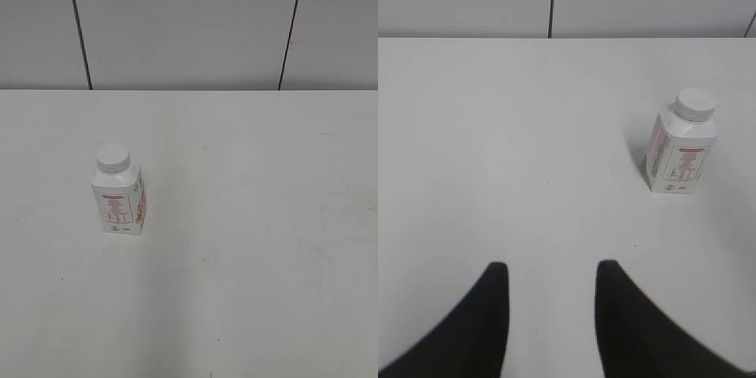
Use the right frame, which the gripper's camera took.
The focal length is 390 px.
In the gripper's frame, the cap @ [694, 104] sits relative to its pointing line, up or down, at 0.011 meters up.
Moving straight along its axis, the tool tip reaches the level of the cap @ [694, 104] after 0.260 meters.
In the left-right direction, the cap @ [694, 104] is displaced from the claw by 0.134 meters right.
